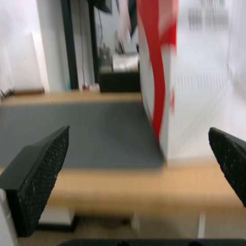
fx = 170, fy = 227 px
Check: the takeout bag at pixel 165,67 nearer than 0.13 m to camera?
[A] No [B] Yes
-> [A] No
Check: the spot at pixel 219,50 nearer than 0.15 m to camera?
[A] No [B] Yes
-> [A] No
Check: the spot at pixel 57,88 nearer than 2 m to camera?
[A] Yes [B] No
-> [A] Yes
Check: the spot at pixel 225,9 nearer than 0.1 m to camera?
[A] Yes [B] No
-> [B] No
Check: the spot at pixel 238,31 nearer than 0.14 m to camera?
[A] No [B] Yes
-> [A] No
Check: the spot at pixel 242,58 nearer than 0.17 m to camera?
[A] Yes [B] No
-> [B] No
